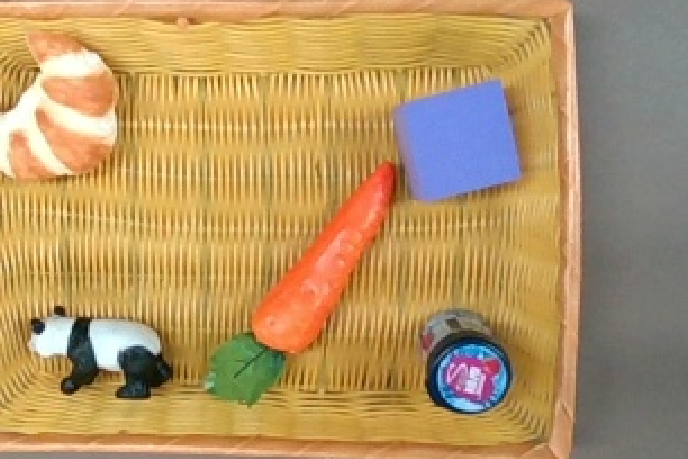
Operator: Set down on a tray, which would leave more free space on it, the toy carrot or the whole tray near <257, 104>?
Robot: the toy carrot
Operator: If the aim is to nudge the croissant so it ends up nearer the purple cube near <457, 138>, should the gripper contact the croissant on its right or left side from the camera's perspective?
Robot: left
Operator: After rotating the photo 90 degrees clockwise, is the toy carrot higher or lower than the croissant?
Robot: lower
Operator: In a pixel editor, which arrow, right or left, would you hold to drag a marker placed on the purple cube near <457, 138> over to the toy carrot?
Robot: left
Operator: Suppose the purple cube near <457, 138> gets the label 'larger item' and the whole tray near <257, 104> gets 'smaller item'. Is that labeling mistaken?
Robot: yes
